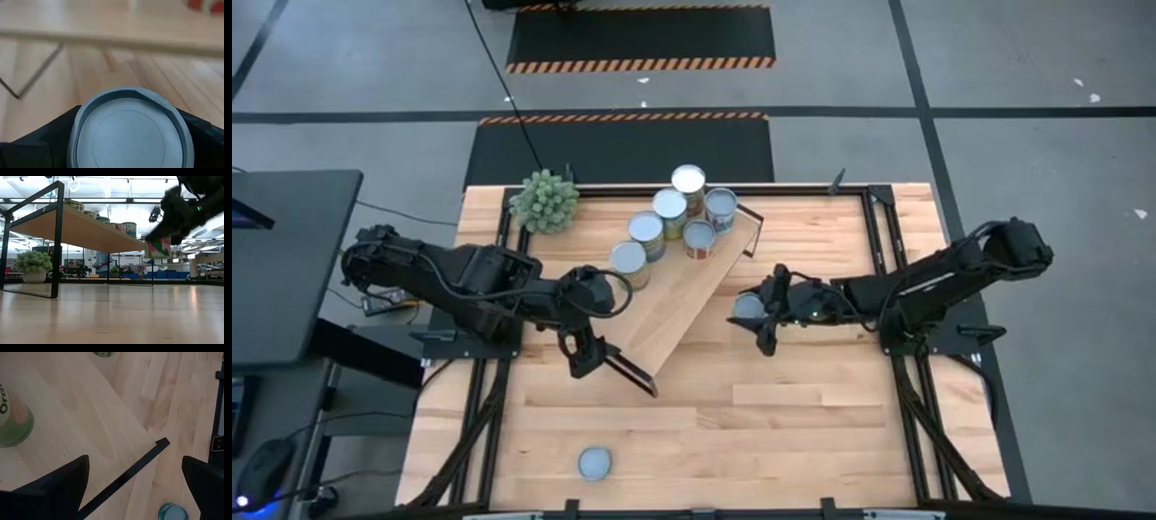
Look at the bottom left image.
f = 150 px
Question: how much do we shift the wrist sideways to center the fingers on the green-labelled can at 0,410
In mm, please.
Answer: Centering the tool tip on the green-labelled can at 0,410 calls for a sideways translation of 120 millimetres to the left.

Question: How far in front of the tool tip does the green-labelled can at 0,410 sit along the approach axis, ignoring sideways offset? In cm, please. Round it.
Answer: The approach-axis offset between the TCP and the green-labelled can at 0,410 is 3 centimetres.

